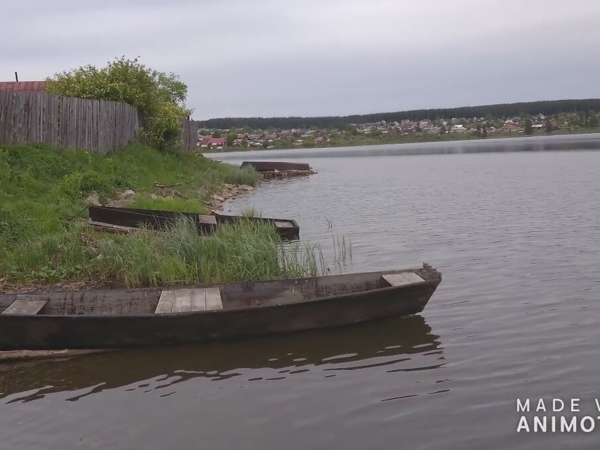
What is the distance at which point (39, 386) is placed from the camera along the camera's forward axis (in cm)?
770

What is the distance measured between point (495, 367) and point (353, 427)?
7.57ft

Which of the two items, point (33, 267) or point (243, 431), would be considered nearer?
point (243, 431)

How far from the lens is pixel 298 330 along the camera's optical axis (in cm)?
916

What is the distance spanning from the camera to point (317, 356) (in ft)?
27.9

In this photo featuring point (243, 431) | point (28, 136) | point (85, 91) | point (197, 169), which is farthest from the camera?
point (197, 169)

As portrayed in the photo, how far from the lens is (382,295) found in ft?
30.4

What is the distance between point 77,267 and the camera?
37.7ft

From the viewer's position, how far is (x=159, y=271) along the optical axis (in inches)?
435

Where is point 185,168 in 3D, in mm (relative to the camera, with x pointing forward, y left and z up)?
(30137, 5232, 2592)

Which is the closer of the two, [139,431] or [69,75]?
[139,431]

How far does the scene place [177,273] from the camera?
435 inches

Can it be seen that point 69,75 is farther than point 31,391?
Yes

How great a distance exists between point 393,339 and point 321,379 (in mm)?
1744

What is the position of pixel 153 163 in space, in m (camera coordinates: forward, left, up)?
(26.00, 5.79, 2.43)

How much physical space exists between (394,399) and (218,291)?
3.74 m

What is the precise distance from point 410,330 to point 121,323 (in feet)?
13.1

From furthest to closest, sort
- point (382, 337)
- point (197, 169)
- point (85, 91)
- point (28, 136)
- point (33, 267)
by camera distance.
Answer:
1. point (197, 169)
2. point (85, 91)
3. point (28, 136)
4. point (33, 267)
5. point (382, 337)

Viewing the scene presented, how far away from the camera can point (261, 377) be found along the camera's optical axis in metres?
7.91

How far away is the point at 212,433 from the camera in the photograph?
21.3ft

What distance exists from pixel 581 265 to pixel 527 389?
6401mm

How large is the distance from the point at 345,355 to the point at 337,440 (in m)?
2.24

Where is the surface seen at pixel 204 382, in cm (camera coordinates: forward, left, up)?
(780, 113, -186)
